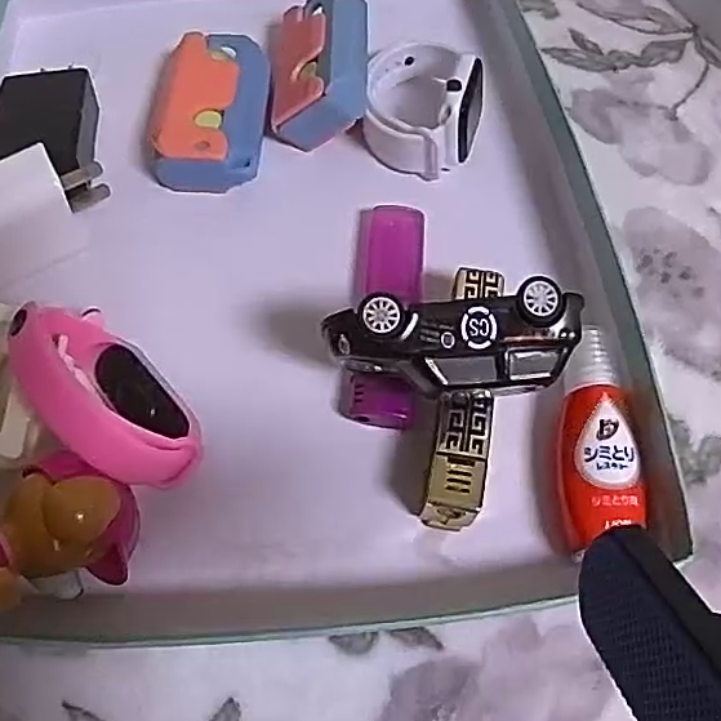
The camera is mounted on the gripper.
### With x increasing toward the image's left edge, which of the toy car at (513, 342) or the purple lighter at (392, 231) has the larger x? Format: JSON
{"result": "the purple lighter"}

### Which one, the white watch at (421, 121) or the pink watch at (84, 383), is not the leftmost of the two? Format: JSON
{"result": "the white watch"}

### Is less or more of the toy car at (513, 342) found on the photo's right half than on its left half? Format: JSON
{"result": "more"}

### The pink watch at (84, 383) is not as close as the white watch at (421, 121) to which side edge of the photo, right or left? Format: JSON
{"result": "right"}

